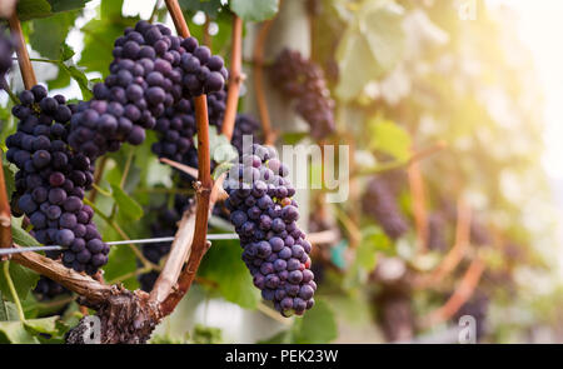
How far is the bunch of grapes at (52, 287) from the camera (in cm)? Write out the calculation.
Edge pixels: (39, 279), (69, 295)
Actual size ≈ 4.2 cm
Size in pixels = √((69 - 39)² + (295 - 279)²) = 34 px
Focal length ≈ 490 px
Depth = focal length · actual size / size in pixels = 490 · 4.2 / 34 = 60.5 cm
